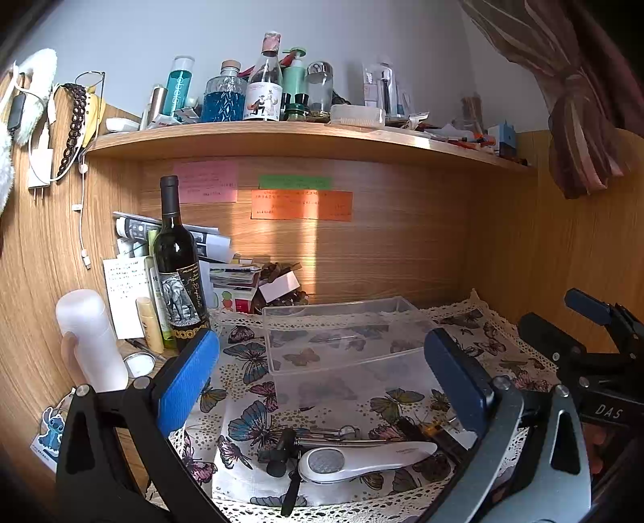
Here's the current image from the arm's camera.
measured depth of the point at x=257, y=243 ... 500 millimetres
depth of the point at x=252, y=147 ... 346 millimetres
the point at x=525, y=249 vs the point at x=284, y=138 closest ... the point at x=284, y=138
camera-to-point at x=281, y=242 distance ... 508 millimetres
the point at x=405, y=294 minus the point at x=337, y=166 depth ... 106 millimetres
the point at x=525, y=249 / the point at x=281, y=242 distance ... 507 millimetres
